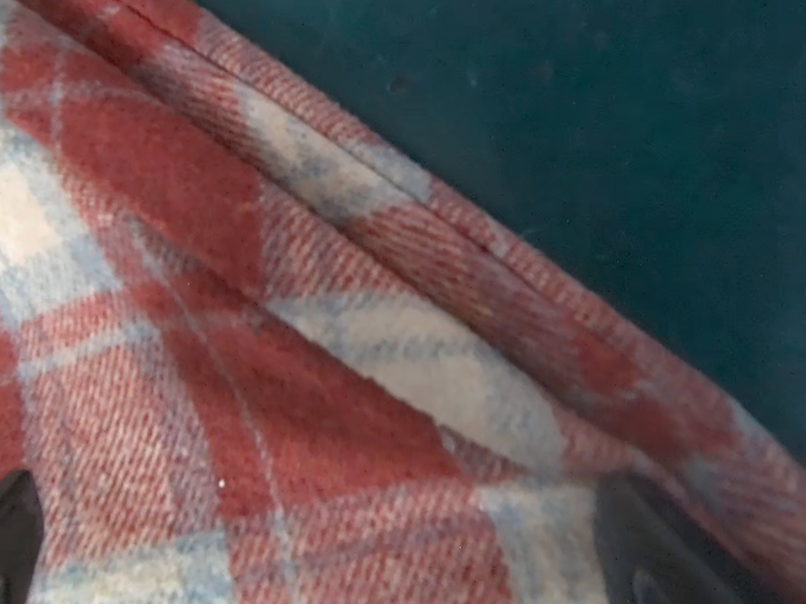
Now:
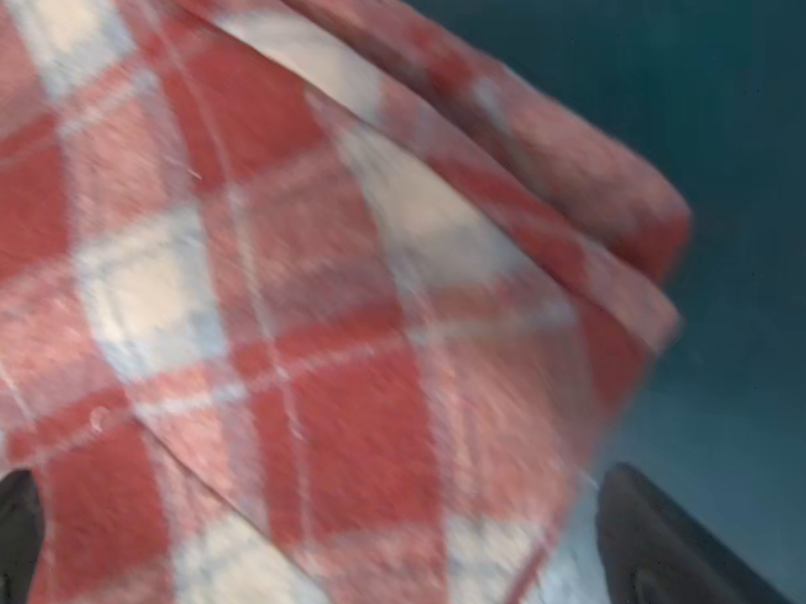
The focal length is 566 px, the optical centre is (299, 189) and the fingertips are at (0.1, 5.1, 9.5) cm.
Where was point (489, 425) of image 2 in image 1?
out of view
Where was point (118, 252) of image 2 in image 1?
[101, 596]
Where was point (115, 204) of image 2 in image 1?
[98, 510]
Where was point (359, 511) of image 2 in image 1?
out of view
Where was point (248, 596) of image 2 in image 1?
out of view
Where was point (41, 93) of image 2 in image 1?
out of view
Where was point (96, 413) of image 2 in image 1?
out of view
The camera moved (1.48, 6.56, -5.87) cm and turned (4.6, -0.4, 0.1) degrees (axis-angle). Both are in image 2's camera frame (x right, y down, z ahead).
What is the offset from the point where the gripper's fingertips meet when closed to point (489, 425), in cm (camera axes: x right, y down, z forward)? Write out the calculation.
Match in image 1: out of view, so can't triangulate
Depth by eye ~ 13.3 cm
Right of the camera ~ 4.5 cm
Down from the camera ~ 5.2 cm
Offset = (right, down, depth) - fingertips = (4.5, 5.2, 13.3) - (0.1, 5.1, 9.5) = (4.4, 0.1, 3.8) cm
Would the fingertips close on that exact spot? no
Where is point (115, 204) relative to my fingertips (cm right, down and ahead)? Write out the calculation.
Match in image 1: (98, 510)
Lens distortion: small
Corrected for the turn = (98, 510) rotated by (-4.6, 0.4, -0.1) degrees = (93, 573)
Shift in y = 573 - 204 = 369 px
Pixels from centre = 573 - 189 = 384 px
Depth = (focal length * move down - pixels from centre * move ahead) / shift = (566 * 6.56 - 384 * (-5.87)) / 369 = (3712.96 - (-2254.08)) / 369 = 5967.04 / 369 = 16.2 cm
Right of the camera = (x - centre x) * depth / focal length = (115 - 299) * 16.2 / 566 = -5.3 cm
Down from the camera = (y - centre y) * depth / focal length = (204 - 189) * 16.2 / 566 = 0.4 cm
Offset = (right, down, depth) - fingertips = (-5.3, 0.4, 16.2) - (0.1, 5.1, 9.5) = (-5.4, -4.7, 6.7) cm
Would the fingertips close on that exact spot? no
